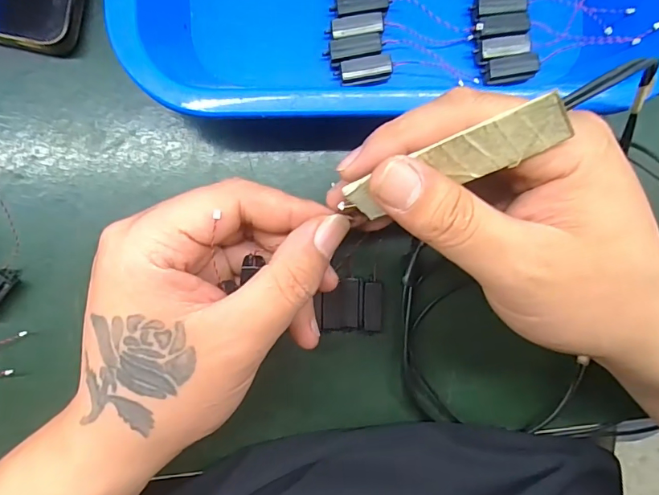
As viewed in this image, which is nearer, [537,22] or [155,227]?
[155,227]

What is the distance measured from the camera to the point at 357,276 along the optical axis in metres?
0.24

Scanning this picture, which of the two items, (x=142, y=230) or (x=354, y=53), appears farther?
(x=354, y=53)

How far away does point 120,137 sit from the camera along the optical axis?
0.783 feet

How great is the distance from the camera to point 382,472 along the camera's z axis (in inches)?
9.06

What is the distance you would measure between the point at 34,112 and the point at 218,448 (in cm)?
20.6

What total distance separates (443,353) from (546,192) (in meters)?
0.13

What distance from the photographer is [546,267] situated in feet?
0.51

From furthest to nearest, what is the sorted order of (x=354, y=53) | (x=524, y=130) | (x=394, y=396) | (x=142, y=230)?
(x=394, y=396), (x=354, y=53), (x=142, y=230), (x=524, y=130)

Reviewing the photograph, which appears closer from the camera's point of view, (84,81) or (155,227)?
(155,227)

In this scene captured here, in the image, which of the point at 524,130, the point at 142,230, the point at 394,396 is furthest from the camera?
the point at 394,396

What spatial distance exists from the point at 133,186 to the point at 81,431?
0.12m

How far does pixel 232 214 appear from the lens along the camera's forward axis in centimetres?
17.6

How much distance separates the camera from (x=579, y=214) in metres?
0.16

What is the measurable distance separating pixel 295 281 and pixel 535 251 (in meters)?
0.09

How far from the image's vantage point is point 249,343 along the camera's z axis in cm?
17.1

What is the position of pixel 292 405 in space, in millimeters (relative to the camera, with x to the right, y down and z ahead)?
(-21, 90, 256)

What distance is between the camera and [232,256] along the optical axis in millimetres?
213

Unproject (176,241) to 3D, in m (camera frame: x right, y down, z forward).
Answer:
(-0.057, -0.002, 0.168)

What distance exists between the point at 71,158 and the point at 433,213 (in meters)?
0.19

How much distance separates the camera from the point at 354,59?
232 mm

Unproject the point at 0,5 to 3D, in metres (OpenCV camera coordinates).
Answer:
(-0.220, -0.162, 0.301)

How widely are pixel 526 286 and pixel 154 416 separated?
0.14 m
